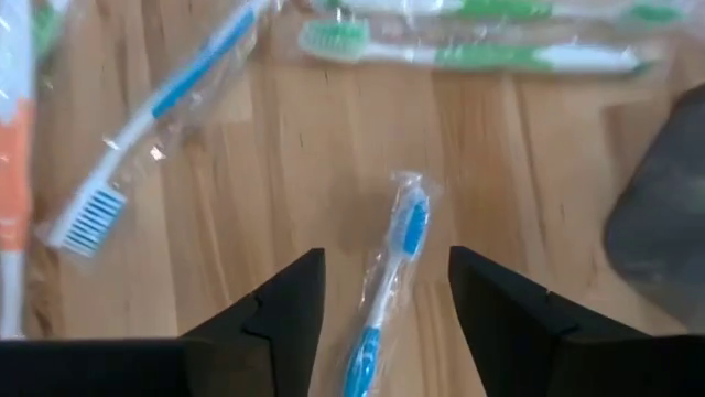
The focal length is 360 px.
[request] Starting a slow downward pan at the top of the picture, which would a viewer see before the other: the blue toothbrush at (394,268) or the green brush at (474,53)?
[reply] the green brush
[request] Going from the top of the image toward the bottom, which do you get to later: the green brush at (474,53) or the blue toothbrush at (394,268)?
[reply] the blue toothbrush
